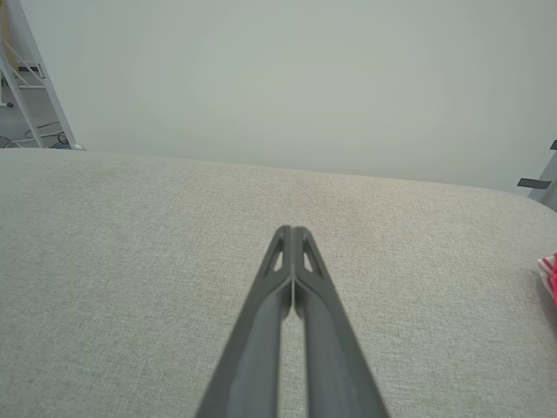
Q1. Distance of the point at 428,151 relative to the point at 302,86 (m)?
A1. Somewhere around 0.308 m.

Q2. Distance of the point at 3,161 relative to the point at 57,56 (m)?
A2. Somewhere around 0.335 m.

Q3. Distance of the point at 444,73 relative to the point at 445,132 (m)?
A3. Somewhere around 0.121 m.

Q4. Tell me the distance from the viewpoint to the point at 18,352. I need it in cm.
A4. Roughly 21.8 cm from the viewpoint.

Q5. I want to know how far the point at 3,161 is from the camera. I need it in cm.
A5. It's about 48.1 cm away.

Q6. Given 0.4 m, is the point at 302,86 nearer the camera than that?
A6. No.

